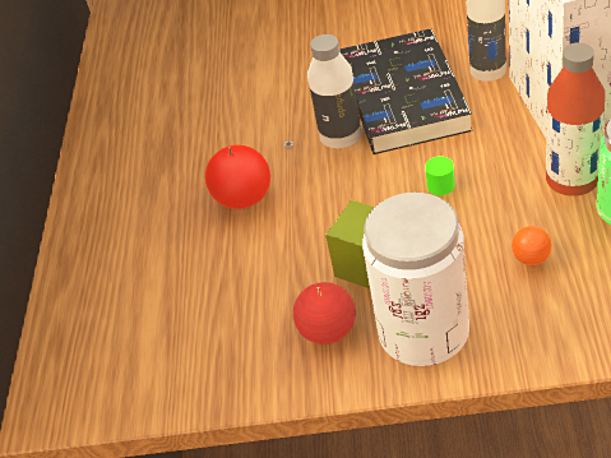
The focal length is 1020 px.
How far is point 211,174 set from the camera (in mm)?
1098

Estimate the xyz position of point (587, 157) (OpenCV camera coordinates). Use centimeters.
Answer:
(28.9, -7.4, 102.8)

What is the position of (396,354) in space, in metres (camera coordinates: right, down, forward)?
(0.084, 0.116, 0.944)

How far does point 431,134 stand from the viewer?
115.6 centimetres

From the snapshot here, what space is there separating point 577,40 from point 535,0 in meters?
0.076

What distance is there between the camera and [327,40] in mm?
1102

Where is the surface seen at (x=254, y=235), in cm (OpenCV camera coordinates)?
(-5.4, 0.7, 110.2)

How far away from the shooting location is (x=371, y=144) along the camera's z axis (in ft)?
3.768

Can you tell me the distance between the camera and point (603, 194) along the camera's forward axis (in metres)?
1.006

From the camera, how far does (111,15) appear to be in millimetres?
1432

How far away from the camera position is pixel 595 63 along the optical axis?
1019 mm

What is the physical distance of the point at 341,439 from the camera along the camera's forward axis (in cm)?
186.4

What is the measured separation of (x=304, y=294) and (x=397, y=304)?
0.378ft

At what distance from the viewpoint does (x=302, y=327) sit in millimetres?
958
